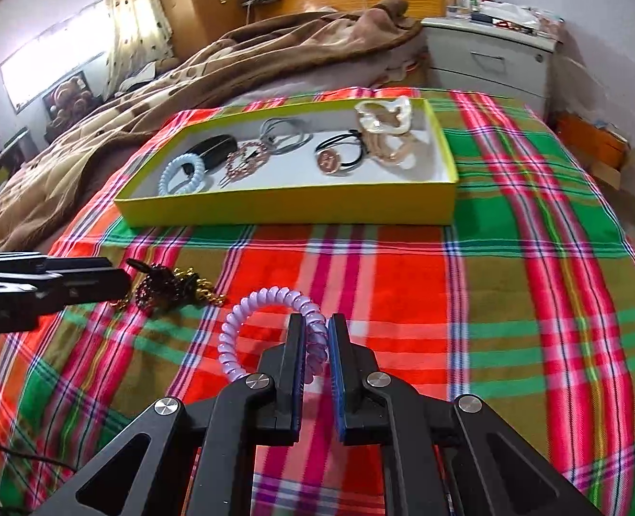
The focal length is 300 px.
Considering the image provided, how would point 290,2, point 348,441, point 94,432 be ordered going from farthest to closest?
point 290,2 → point 94,432 → point 348,441

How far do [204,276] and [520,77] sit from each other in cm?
86.8

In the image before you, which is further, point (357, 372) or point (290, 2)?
point (290, 2)

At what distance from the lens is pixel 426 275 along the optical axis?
155 mm

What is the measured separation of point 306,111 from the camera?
0.279m

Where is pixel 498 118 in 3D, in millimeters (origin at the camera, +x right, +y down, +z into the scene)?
(208, -157, 262)

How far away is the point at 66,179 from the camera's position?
0.534m

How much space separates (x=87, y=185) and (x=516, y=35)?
106.1 cm

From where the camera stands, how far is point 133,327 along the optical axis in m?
0.163

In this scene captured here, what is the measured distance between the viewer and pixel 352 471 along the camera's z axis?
0.323ft

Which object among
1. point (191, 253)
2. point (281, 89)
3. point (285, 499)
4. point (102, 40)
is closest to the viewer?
point (285, 499)

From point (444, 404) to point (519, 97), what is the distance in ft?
2.864

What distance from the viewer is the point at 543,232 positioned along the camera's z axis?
0.156 m

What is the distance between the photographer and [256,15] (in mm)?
1508

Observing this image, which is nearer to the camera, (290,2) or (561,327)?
(561,327)

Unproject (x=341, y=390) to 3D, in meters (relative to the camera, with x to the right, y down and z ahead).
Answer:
(0.006, 0.035, 0.073)

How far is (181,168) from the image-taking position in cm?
29.3

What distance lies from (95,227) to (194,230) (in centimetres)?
15.3

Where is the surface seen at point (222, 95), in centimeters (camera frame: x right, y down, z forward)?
(-19.7, -33.5, 52.3)

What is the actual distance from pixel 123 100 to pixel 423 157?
153.4 cm

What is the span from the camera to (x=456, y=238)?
0.168m

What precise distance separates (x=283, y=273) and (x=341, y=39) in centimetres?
103.4

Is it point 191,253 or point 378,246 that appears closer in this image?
point 378,246
